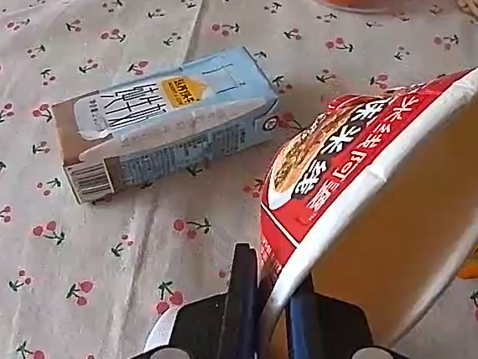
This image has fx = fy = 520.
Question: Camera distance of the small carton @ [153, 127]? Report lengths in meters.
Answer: Around 0.257 m.

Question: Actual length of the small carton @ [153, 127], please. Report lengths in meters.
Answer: It comes to about 0.116 m.

